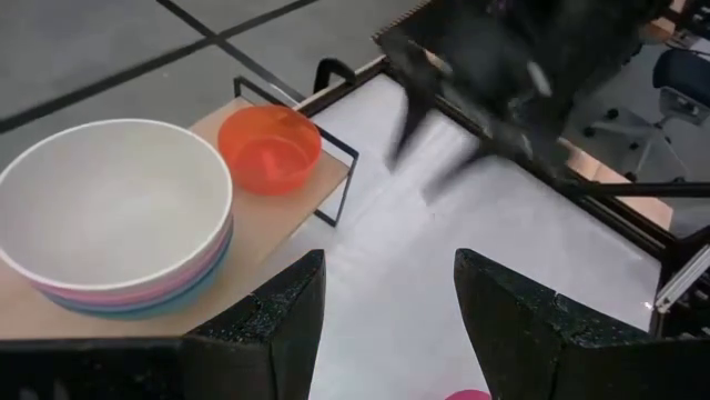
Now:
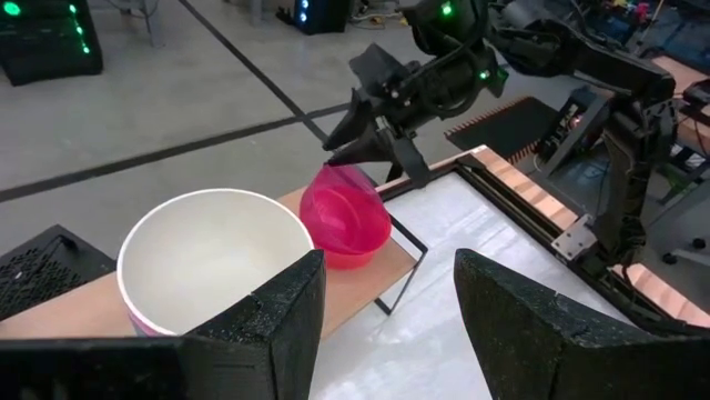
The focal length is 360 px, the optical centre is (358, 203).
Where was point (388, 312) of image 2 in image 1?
[334, 224]
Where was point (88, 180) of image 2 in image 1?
out of view
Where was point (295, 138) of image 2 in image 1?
[210, 62]
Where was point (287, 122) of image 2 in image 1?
[199, 47]
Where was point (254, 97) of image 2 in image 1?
[153, 20]
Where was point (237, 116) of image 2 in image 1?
[138, 46]
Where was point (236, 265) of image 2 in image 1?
[149, 203]
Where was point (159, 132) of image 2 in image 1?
[45, 78]
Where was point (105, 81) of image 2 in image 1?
out of view
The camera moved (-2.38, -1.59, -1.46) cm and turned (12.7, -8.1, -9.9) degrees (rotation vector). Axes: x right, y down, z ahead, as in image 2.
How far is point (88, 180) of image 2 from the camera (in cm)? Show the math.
Match in image 1: out of view, so can't triangulate
Depth ≈ 170.1 cm
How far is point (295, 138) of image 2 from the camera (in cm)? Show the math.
Match in image 1: (210, 62)
Lens distortion: small
Corrected for the turn = (210, 62) rotated by (-12.7, 8.1, 9.9) degrees = (291, 135)
Parallax in x = 291 − 295 = -4 px, too small to triangulate
Depth ≈ 229.7 cm
